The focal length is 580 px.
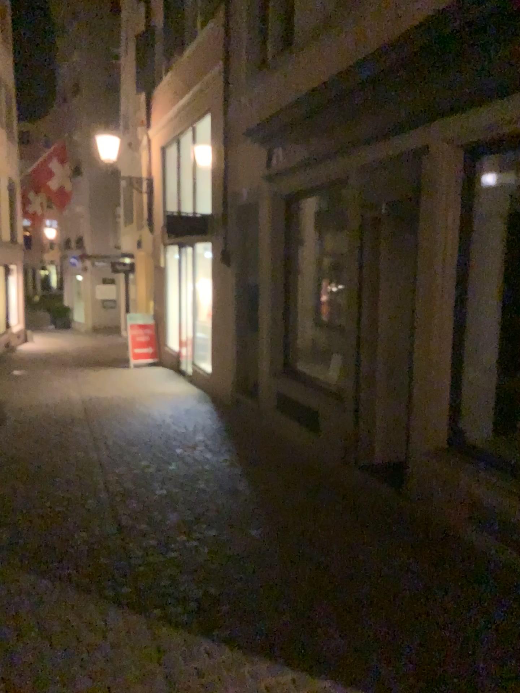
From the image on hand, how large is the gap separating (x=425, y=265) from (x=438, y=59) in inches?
50.7

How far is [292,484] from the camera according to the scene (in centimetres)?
471

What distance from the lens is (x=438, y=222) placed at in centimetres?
386

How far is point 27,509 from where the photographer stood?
4.20 m

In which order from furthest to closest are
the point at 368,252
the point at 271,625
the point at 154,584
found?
the point at 368,252 → the point at 154,584 → the point at 271,625

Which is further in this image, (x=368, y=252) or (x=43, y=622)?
(x=368, y=252)

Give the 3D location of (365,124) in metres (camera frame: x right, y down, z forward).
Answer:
(0.82, -1.65, 4.51)

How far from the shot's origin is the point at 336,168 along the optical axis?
4906 mm

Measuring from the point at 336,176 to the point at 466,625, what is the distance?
3.52 metres

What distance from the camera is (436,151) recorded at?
381 cm

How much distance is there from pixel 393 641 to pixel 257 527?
1414 millimetres

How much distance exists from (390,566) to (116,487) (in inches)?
92.7

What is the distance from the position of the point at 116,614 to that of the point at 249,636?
696 millimetres

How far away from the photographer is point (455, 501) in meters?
3.72

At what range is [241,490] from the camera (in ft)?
15.1

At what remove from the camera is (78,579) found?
323 cm

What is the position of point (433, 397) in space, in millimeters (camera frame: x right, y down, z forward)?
(1197, 405, 4008)

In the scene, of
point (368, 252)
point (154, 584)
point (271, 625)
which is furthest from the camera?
point (368, 252)

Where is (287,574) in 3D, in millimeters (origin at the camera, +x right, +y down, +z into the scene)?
(157, 1311, 3258)

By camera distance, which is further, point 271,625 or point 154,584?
point 154,584

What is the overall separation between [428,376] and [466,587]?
55.6 inches

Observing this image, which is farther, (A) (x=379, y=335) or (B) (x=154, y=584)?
(A) (x=379, y=335)

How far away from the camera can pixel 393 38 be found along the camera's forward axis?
3840mm
